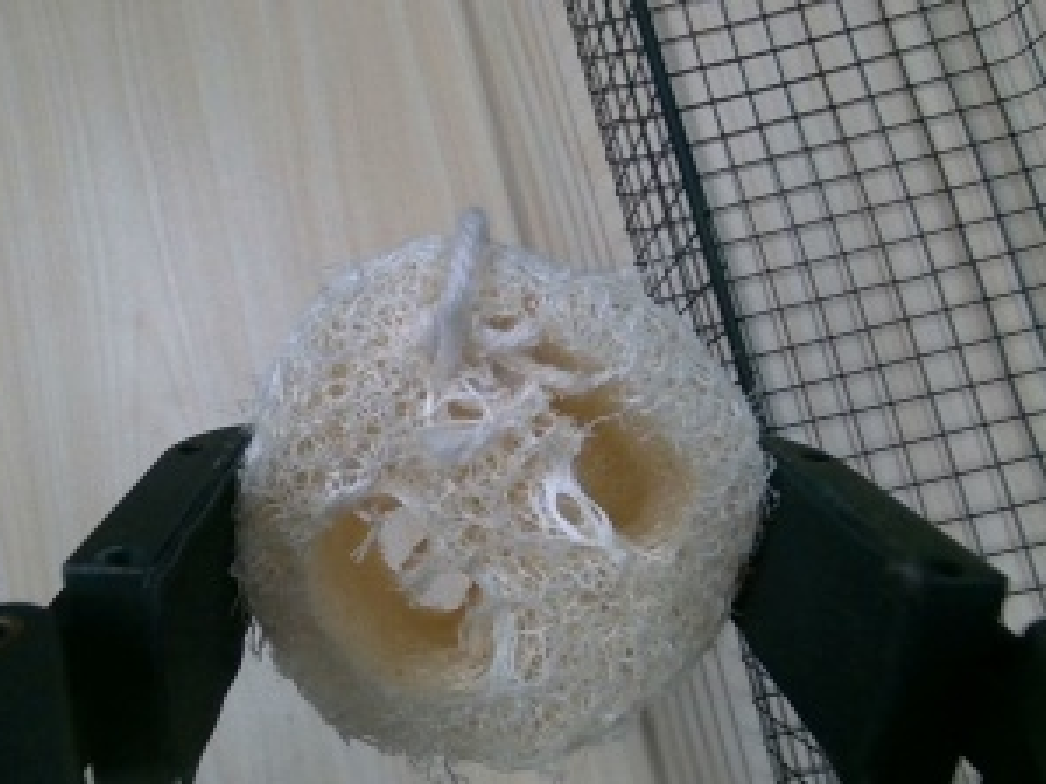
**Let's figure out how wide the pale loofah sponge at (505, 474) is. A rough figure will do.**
Approximately 5 cm.

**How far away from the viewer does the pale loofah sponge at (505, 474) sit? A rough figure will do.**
Approximately 7 cm.

